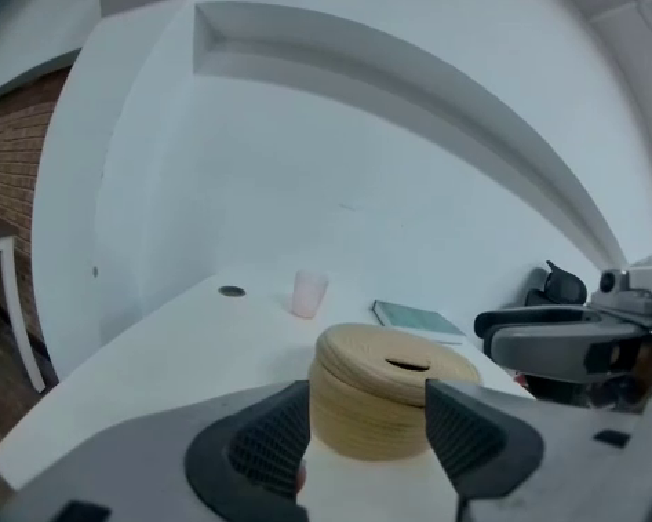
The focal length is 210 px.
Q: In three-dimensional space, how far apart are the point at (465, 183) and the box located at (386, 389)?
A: 68.2 centimetres.
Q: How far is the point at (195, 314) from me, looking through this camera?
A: 37.1 centimetres.
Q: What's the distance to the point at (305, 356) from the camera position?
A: 34.0 centimetres.
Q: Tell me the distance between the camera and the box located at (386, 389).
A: 15.7 centimetres.
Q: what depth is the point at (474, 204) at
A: 57.8 centimetres.
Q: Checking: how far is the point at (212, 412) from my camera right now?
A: 6.8 centimetres.
